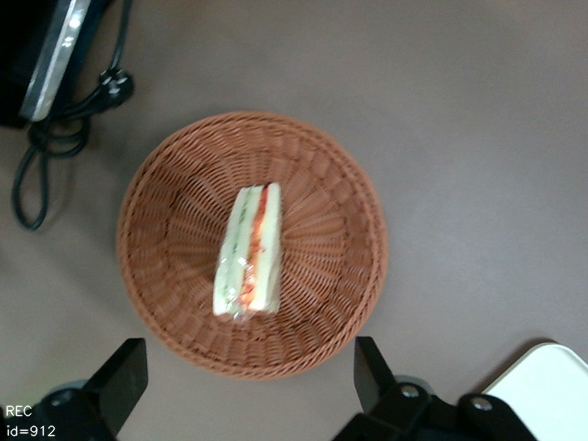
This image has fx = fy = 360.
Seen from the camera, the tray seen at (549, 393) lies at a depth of 43.5 cm.
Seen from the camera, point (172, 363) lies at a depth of 46.2 cm.
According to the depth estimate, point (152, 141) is 42.6 cm from the camera.
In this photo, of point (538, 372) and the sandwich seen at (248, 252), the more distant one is point (538, 372).
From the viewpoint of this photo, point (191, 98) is 41.7 cm away.
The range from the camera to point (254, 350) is 41.5 cm.
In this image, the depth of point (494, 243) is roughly 41.9 cm.
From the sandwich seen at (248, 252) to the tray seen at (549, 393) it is 41.1 cm.
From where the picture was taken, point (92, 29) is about 39.6 cm away.
